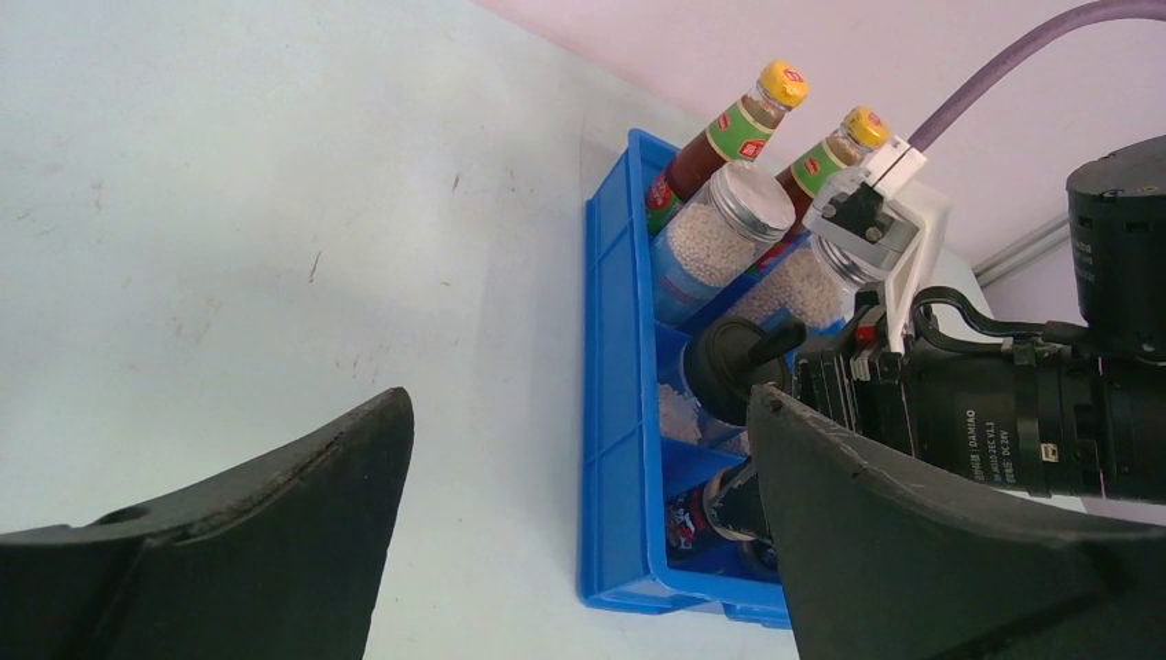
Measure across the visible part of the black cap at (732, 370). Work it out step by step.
True size: about 7.0 cm
Edges: (696, 398), (798, 321)
Size in the image = sqrt((798 - 696)^2 + (398 - 321)^2) = 128 px
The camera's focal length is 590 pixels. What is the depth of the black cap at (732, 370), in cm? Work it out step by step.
Depth = focal length * true size / size in the image = 590 * 7.0 / 128 = 32.3 cm
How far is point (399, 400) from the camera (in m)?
0.14
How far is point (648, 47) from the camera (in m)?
0.65
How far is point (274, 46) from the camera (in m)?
0.45
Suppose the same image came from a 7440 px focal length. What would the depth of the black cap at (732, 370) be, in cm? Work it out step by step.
Depth = focal length * true size / size in the image = 7440 * 7.0 / 128 = 406.9 cm
